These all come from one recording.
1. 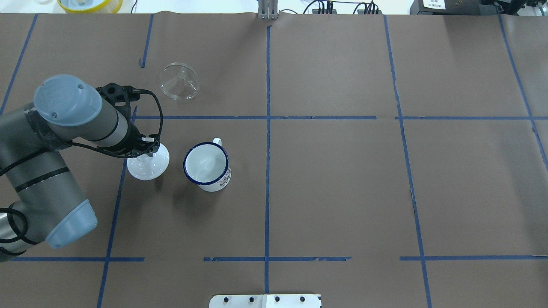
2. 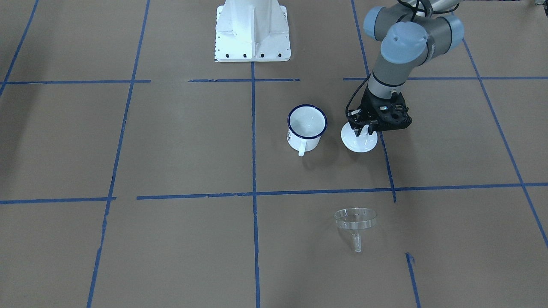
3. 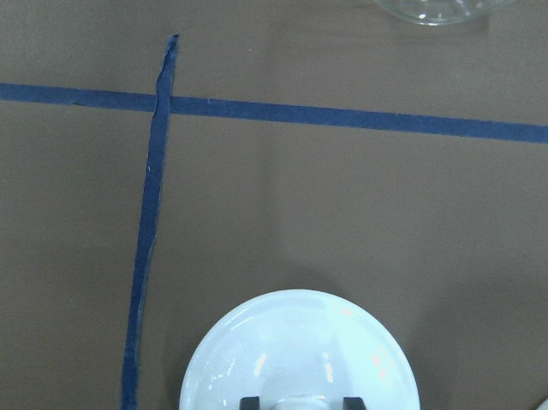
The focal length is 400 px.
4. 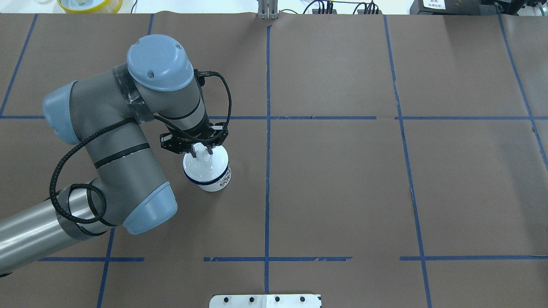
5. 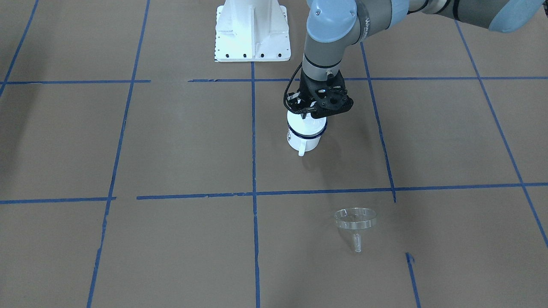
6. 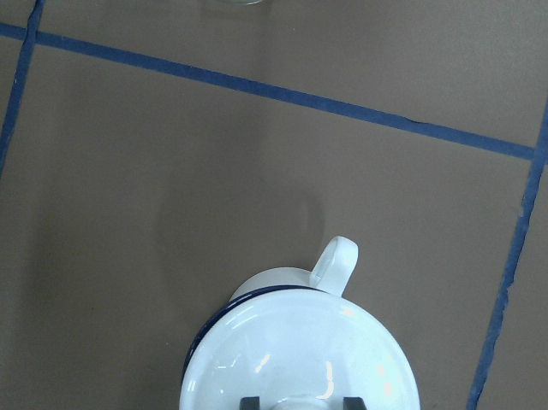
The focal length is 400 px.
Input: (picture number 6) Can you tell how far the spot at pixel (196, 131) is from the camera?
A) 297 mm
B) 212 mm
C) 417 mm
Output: A)
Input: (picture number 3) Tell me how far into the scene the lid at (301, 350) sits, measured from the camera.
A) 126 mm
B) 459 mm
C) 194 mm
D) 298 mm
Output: C)
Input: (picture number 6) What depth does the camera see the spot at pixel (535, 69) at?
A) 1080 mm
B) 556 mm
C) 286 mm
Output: C)
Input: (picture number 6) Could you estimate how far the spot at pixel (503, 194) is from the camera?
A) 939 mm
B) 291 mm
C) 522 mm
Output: B)
